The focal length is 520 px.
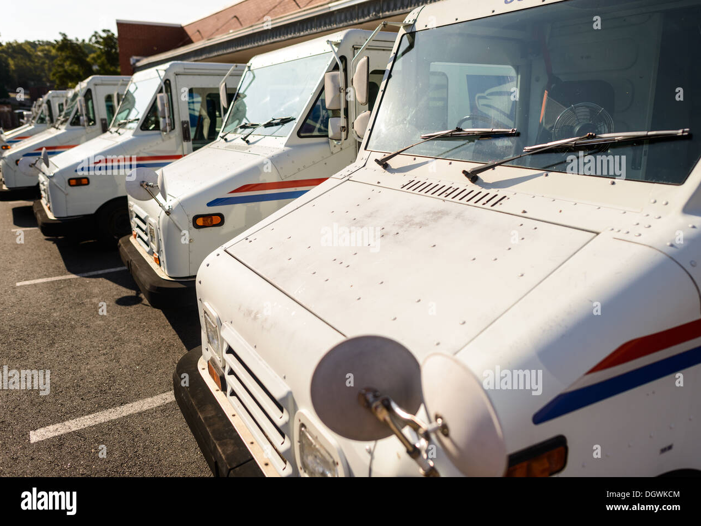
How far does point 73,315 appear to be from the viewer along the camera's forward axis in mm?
5590

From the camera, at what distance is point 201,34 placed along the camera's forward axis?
21876mm

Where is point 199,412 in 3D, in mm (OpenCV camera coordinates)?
(-717, 711, 2494)

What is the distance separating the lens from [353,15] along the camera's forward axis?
30.7 feet

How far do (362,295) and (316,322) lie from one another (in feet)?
0.65

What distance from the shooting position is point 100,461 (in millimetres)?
3291

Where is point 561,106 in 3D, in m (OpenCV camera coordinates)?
(0.96, -0.71, 2.38)

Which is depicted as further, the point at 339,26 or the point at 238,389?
the point at 339,26

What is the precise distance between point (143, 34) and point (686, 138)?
1072 inches

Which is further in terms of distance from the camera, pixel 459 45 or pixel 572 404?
pixel 459 45

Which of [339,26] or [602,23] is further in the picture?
[339,26]

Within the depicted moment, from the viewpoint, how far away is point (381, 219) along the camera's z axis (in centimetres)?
247

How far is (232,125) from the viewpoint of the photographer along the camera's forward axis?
5.84 meters

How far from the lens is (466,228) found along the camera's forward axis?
216 centimetres

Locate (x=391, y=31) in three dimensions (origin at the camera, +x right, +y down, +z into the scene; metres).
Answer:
(0.61, -3.47, 7.86)

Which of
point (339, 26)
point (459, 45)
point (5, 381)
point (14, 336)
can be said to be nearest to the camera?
point (459, 45)

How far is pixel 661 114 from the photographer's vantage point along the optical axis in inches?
79.8

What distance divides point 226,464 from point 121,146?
20.9ft

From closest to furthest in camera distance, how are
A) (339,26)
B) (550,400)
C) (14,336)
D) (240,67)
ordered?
(550,400) < (14,336) < (240,67) < (339,26)

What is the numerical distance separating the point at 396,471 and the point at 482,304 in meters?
0.58

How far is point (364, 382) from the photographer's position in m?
1.39

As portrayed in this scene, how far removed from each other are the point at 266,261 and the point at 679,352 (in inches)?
66.1

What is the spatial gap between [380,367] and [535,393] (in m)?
0.43
